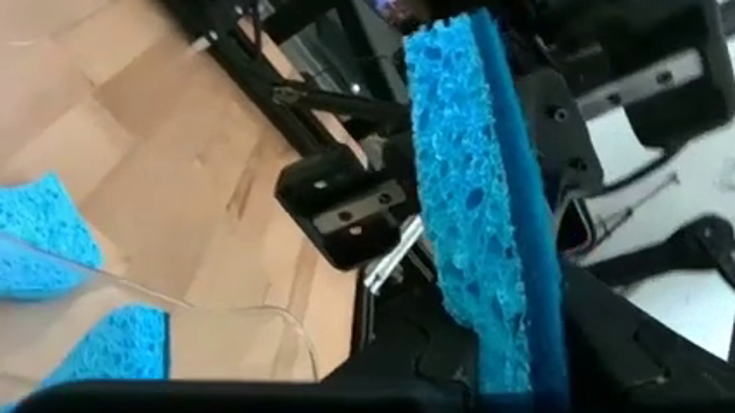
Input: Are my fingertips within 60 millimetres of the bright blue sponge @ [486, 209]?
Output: Yep.
